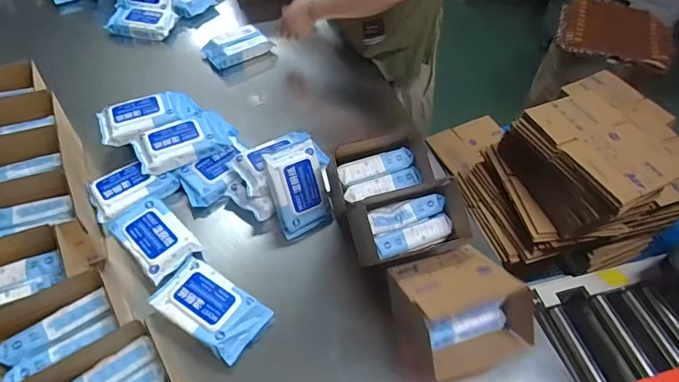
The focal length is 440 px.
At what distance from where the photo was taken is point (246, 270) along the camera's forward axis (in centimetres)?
84.2

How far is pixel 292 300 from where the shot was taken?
31.88 inches

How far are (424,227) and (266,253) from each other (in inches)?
12.32

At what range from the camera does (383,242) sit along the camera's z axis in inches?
29.87

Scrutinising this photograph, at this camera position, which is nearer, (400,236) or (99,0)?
(400,236)

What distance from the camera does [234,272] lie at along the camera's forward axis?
0.843 m

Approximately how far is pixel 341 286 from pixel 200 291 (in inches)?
10.07

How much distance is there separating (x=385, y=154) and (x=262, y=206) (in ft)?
0.876

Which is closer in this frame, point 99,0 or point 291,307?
point 291,307

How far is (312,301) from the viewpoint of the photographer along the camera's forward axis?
32.33 inches

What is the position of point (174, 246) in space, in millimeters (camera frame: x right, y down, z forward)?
(-302, 101, 816)

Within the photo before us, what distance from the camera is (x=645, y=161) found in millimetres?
920

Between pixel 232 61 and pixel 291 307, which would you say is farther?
pixel 232 61

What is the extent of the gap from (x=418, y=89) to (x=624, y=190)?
2.442 ft

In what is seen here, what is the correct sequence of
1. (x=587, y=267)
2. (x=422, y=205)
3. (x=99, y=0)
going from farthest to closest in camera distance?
(x=99, y=0), (x=587, y=267), (x=422, y=205)

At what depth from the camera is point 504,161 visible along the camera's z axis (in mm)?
1070

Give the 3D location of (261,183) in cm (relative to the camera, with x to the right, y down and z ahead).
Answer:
(-15.4, -1.6, 87.7)

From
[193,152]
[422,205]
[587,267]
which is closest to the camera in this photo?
[422,205]

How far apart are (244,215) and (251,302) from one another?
21.2cm

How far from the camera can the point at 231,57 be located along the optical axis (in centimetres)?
124.3

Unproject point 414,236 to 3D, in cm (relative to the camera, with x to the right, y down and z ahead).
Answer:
(12.9, 7.8, 77.1)

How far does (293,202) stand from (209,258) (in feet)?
0.645

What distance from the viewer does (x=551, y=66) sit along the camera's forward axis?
2.560 m
